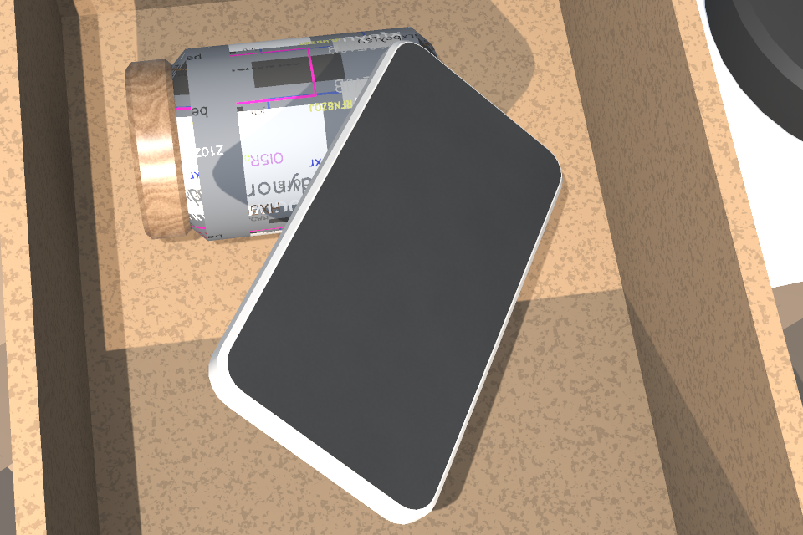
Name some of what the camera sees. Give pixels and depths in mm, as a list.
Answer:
- phone (391,286): 418 mm

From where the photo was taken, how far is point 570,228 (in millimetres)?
529

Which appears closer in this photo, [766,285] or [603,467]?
[766,285]

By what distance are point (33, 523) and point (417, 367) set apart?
11.2 cm

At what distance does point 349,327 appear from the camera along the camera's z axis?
1.323 feet

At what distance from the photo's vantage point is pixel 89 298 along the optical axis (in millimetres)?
508

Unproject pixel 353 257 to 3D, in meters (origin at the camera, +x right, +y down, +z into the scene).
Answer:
(-0.013, -0.003, 0.415)

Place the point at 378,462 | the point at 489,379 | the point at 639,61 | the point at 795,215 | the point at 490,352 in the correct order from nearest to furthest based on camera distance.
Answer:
the point at 378,462 < the point at 490,352 < the point at 639,61 < the point at 489,379 < the point at 795,215

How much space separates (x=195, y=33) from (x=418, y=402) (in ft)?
0.678

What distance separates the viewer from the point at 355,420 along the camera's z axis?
39.1cm

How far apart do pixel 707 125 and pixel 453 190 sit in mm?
79

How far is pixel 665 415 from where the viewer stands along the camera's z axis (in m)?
0.486

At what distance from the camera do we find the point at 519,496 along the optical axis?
19.31 inches

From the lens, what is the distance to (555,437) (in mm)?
499

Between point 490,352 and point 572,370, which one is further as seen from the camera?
point 572,370

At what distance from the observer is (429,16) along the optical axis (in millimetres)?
559

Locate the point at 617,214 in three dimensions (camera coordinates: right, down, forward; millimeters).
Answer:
(75, -18, 516)

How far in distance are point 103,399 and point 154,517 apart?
1.73 inches
